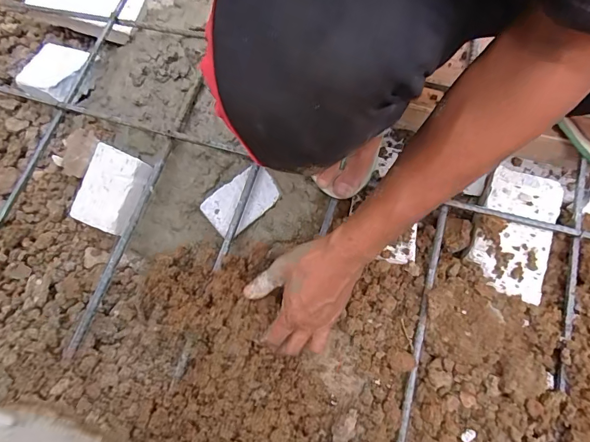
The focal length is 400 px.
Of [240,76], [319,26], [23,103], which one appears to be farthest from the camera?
[23,103]

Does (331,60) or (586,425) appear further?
(586,425)

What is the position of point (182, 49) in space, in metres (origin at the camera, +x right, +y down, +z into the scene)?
(-0.189, -0.290, 0.667)

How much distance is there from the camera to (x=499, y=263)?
0.529 meters

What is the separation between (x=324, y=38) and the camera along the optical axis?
0.182 m

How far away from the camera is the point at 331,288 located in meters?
0.408

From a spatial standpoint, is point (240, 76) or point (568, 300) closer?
point (240, 76)

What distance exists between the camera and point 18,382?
48.2 cm

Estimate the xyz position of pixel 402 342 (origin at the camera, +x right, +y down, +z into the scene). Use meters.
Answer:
(0.139, 0.156, 0.509)

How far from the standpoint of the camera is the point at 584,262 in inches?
20.82

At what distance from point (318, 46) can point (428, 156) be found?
187 mm

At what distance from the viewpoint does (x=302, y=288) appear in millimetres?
405

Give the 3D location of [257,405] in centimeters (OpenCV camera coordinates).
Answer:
(-4.2, 20.7, 44.3)

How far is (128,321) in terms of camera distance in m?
0.561

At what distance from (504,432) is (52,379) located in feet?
1.778

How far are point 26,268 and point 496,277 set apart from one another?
0.667m

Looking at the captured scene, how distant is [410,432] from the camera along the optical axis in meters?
0.470

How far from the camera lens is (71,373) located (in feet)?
1.638

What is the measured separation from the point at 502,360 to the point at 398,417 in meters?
0.144

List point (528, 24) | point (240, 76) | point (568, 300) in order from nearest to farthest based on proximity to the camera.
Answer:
point (240, 76)
point (528, 24)
point (568, 300)

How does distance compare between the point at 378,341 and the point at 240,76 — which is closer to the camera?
the point at 240,76

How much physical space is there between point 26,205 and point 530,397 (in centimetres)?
76.0

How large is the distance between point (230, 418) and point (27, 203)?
1.572 ft
